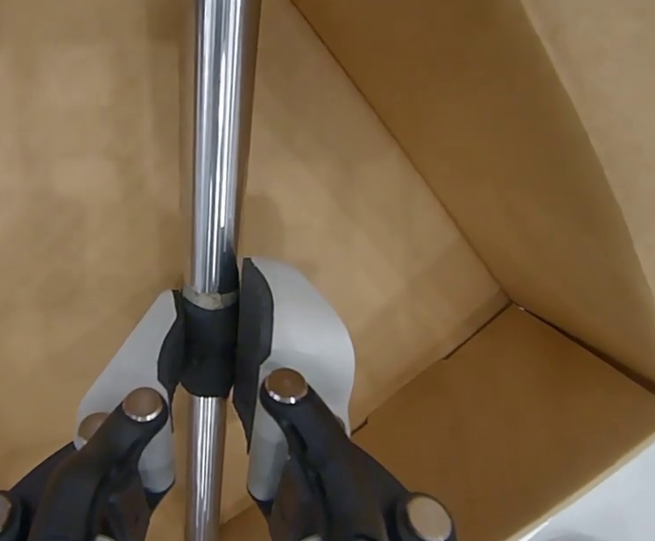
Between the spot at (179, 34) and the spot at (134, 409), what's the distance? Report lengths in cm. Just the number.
9.7
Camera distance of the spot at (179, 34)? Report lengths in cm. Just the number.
10.6
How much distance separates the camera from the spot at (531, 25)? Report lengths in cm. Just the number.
7.0
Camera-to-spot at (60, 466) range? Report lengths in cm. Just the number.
6.5
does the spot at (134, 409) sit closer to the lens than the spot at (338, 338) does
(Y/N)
Y
